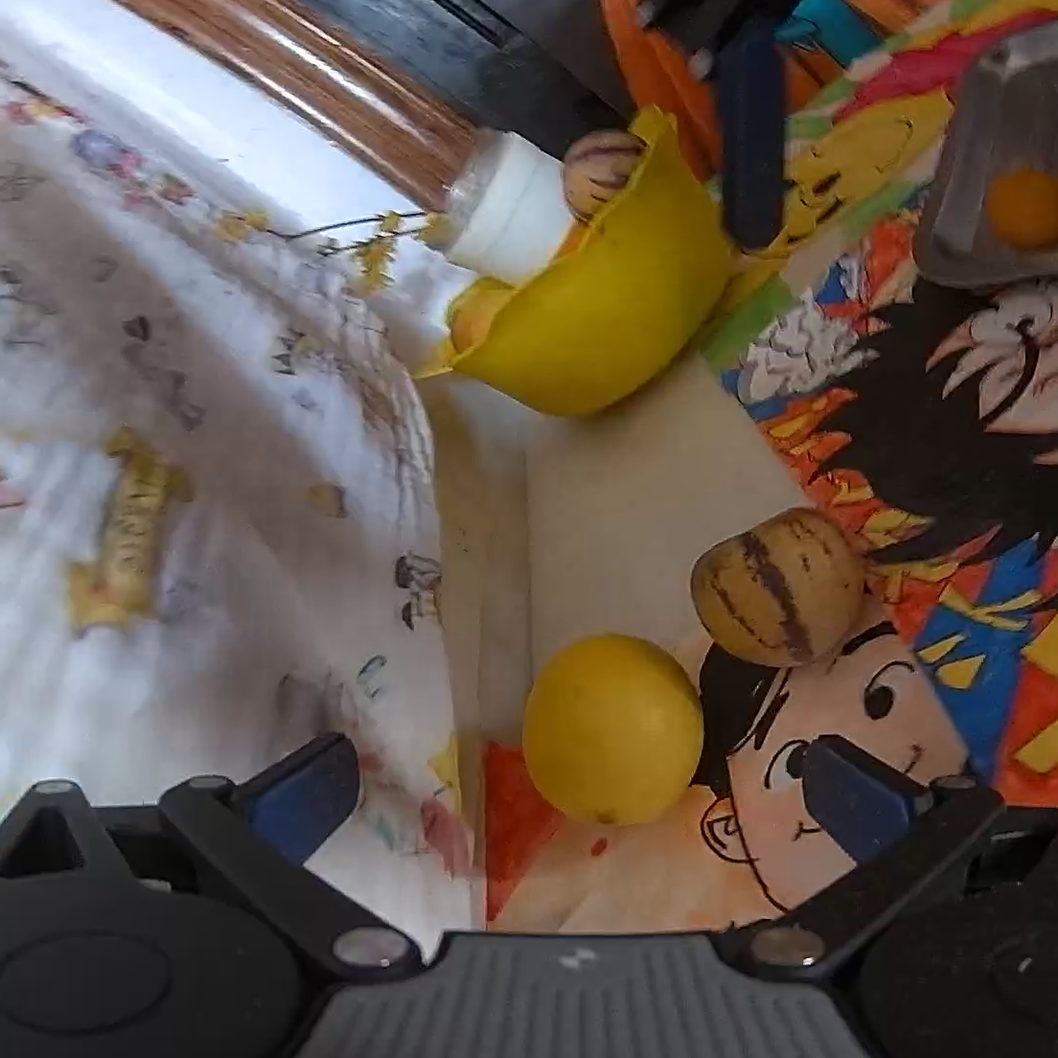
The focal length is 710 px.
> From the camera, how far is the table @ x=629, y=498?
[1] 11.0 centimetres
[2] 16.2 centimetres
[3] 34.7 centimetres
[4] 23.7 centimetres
3
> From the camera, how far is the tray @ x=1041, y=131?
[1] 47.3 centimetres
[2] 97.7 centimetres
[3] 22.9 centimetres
3
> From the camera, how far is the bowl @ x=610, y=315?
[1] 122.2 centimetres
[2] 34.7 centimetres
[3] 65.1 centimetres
2
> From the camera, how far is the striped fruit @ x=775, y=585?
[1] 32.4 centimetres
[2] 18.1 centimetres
2
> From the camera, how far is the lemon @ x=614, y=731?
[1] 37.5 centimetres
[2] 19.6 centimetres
2
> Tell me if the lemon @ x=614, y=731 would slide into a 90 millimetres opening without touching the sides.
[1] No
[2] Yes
2
